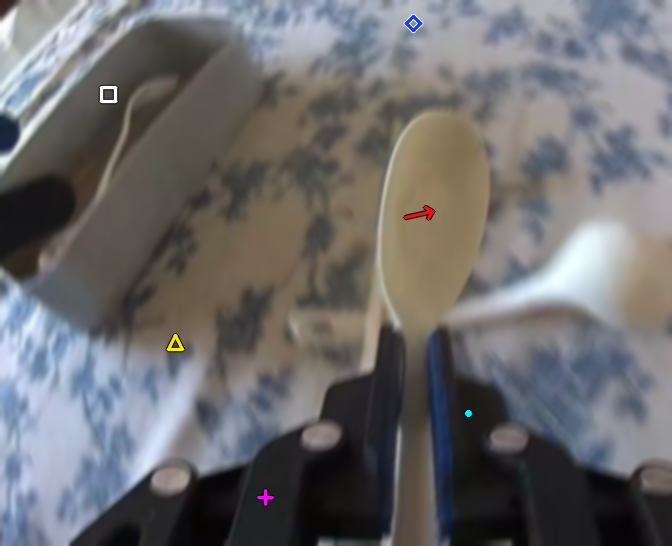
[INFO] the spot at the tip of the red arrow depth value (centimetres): 15.6
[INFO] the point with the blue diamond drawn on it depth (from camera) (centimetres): 31.4
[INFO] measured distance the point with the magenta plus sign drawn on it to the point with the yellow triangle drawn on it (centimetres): 17.8
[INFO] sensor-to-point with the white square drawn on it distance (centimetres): 32.1
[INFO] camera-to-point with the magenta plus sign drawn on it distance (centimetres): 6.9
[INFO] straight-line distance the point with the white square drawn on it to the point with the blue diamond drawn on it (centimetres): 23.6
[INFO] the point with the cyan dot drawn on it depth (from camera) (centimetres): 9.0
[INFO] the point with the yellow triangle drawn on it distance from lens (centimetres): 23.3
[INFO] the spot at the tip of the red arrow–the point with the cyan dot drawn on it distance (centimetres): 8.2
